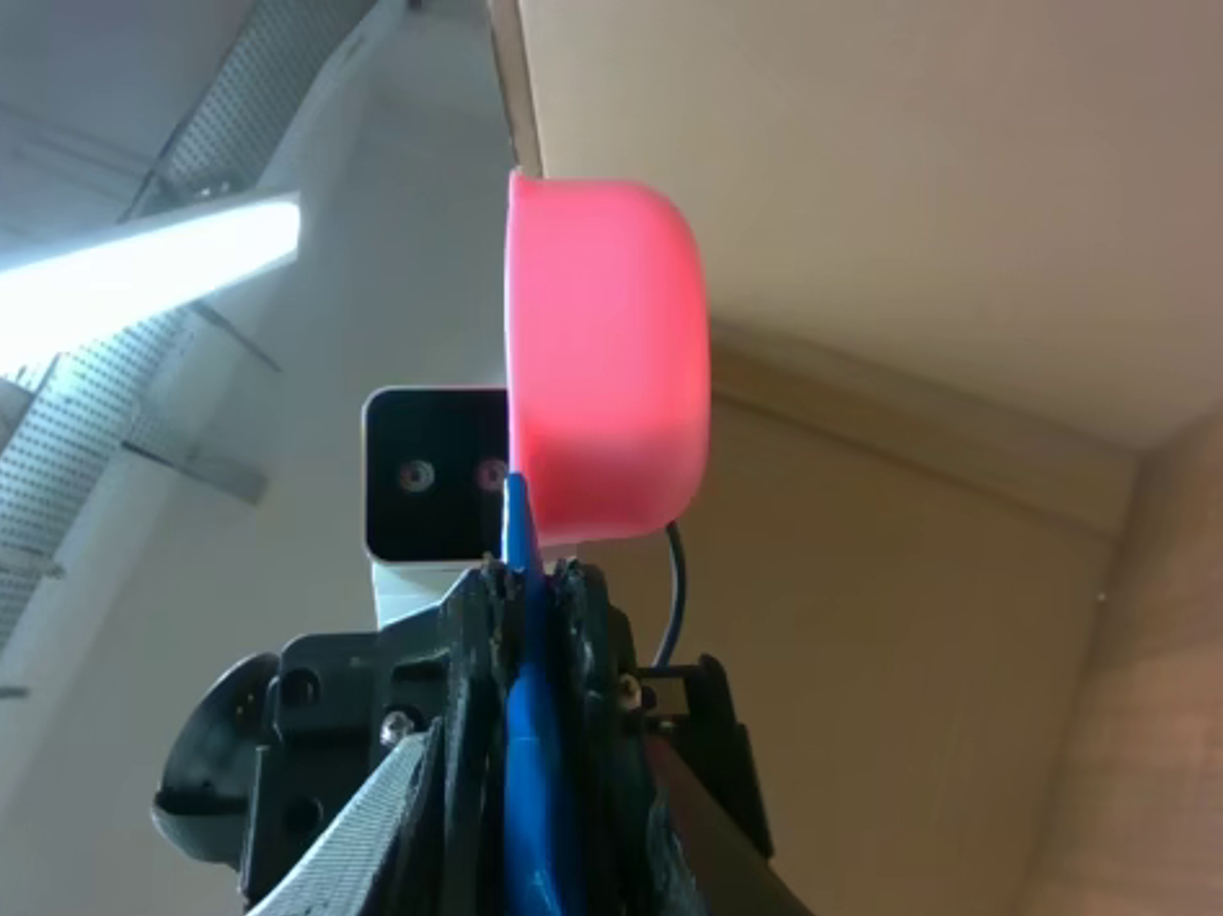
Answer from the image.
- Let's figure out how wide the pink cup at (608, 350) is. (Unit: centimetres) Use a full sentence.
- To fit around the pink cup at (608, 350), the fingers should spread 3.6 centimetres.
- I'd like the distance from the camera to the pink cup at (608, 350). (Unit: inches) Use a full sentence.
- From the lens, the pink cup at (608, 350) is about 5.6 inches away.
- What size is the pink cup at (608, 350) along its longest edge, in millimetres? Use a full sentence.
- In the real world, the longest dimension of the pink cup at (608, 350) is about 65 millimetres.
